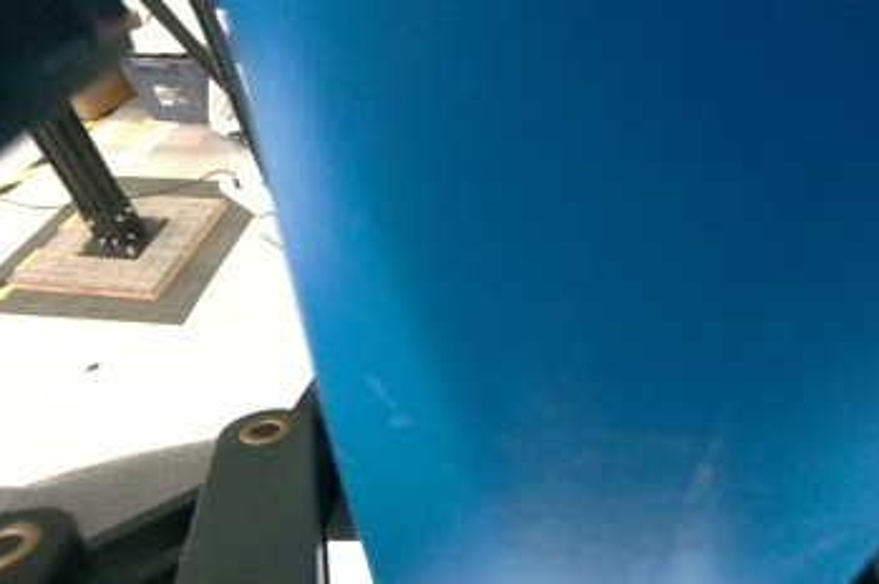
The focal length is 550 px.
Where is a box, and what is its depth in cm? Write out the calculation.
Position in the image: (170, 81)
Opposite edges: (137, 89), (207, 89)
Span in pixels = 207 - 137 = 70 px
Physical span ~ 23.9 cm
Depth = focal length * physical span / span in pixels = 550 * 23.9 / 70 = 187.8 cm
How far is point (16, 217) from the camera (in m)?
1.666
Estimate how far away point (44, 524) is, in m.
0.066
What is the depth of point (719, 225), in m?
0.040
